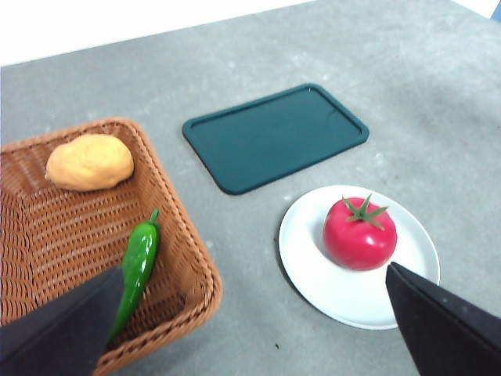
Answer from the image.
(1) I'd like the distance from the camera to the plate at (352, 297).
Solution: 39.6cm
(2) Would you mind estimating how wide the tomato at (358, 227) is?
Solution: 7.8cm
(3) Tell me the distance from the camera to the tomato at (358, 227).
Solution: 38.1cm
